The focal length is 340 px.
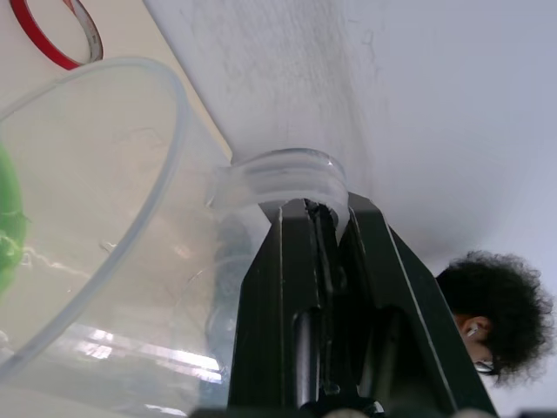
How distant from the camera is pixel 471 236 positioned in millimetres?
867

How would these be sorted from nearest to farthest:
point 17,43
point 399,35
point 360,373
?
point 360,373
point 17,43
point 399,35

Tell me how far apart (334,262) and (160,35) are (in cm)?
57.6

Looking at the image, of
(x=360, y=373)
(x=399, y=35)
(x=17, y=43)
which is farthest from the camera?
(x=399, y=35)

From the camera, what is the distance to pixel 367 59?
53.9 centimetres

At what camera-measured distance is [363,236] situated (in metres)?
0.068

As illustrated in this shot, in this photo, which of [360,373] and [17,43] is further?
[17,43]

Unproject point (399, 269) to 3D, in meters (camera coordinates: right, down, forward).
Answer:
(0.022, 0.012, 0.063)

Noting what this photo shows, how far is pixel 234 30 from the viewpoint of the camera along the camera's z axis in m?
0.529

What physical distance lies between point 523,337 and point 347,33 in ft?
2.638

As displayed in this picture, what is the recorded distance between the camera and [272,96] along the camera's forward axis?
24.55 inches

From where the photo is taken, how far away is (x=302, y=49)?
21.35 inches

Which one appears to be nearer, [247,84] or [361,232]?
[361,232]

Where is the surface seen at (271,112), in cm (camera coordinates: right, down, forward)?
(-1.4, -17.7, 65.5)

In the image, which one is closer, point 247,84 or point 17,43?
point 17,43

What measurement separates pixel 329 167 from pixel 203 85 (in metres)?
0.591

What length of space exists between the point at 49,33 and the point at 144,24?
0.189 metres

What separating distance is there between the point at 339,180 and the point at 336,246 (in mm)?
19

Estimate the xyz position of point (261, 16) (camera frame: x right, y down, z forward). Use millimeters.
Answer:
(-25, -281, 507)

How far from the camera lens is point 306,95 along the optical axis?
24.08 inches

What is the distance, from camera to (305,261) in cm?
6.4

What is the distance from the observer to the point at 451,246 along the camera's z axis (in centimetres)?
89.3

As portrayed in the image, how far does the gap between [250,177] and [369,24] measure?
1.648 feet
